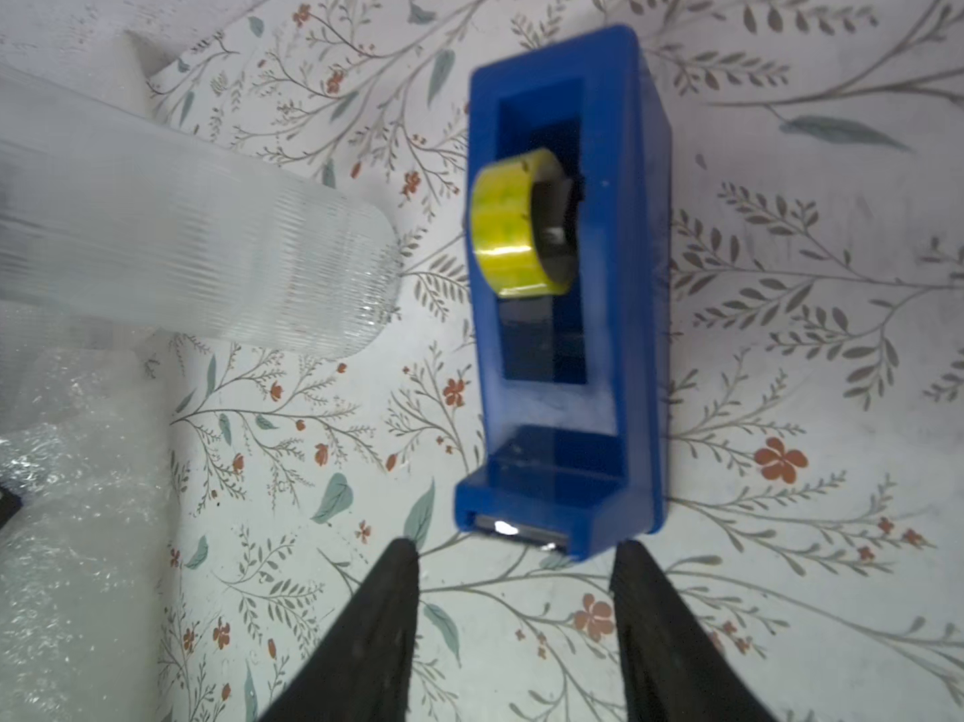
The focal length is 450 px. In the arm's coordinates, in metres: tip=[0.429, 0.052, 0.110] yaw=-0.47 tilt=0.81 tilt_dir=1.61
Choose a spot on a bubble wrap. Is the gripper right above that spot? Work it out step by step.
Bubble wrap: at (53, 614)
Where the gripper would land: (565, 540)
Gap right in the image ≈ -0.318 m
Gap up in the image ≈ -0.073 m
Image right, in the arm's axes = (cos(yaw), sin(yaw)) = (cos(-0.47), sin(-0.47)) = (0.892, -0.453)
Image up, in the arm's axes = (-sin(yaw), cos(yaw)) = (0.453, 0.892)
Move = gap right · image right + gap up · image up = -0.318 · (0.892, -0.453) + (-0.073) · (0.453, 0.892) = (-0.317, 0.079) m
Goal = tip + move = (0.429, 0.052) + (-0.317, 0.079) = (0.112, 0.131) m
Distance to move = √((-0.317)² + 0.079²) = 0.327 m
Lined up (within 0.02 m)? 0.327 ≥ 0.02, so no
